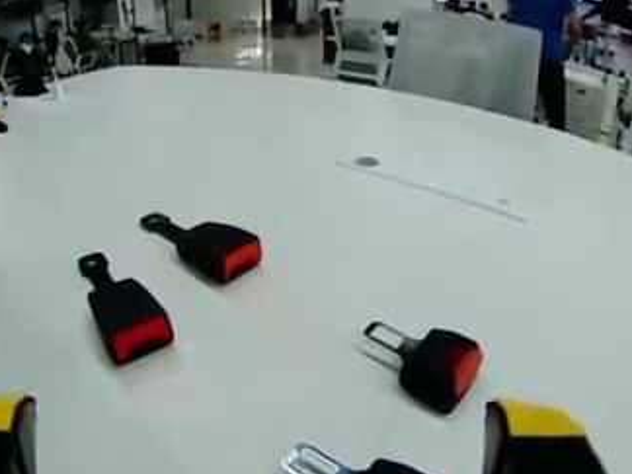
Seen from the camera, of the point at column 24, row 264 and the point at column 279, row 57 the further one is the point at column 279, row 57.
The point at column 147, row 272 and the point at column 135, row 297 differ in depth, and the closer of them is the point at column 135, row 297.
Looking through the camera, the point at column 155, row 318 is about 271 millimeters away.
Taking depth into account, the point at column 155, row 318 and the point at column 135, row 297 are 29 millimeters apart.
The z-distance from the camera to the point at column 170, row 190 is 512 millimeters.
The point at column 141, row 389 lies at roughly 248 millimeters from the camera.
